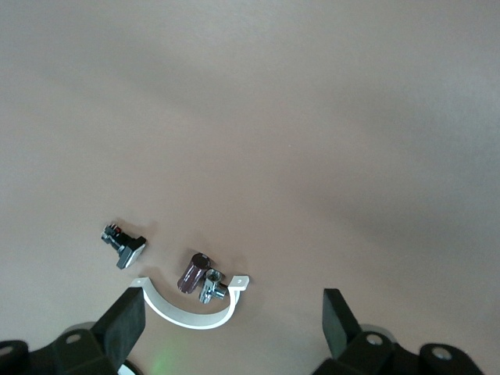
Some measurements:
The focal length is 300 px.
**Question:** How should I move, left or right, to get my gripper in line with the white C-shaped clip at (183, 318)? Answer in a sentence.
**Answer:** Relative to the gripper, the white C-shaped clip at (183, 318) is on the left.

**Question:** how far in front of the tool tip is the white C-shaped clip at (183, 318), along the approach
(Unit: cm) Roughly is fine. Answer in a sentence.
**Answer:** The approach-axis offset between the TCP and the white C-shaped clip at (183, 318) is 33 cm.

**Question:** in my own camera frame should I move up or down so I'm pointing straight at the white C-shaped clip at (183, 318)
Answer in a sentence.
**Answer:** Going by the hand-eye camera, the hand must shift toward the white C-shaped clip at (183, 318) down.

